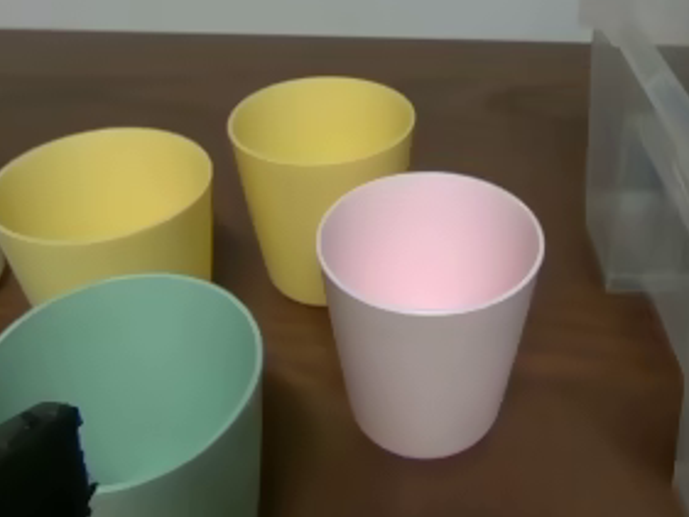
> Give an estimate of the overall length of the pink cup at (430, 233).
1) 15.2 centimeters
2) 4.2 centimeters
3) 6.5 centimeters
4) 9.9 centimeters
4
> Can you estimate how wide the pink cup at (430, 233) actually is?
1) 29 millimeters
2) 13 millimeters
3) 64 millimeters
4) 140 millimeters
3
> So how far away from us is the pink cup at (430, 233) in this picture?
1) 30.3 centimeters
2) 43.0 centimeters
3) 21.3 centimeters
1
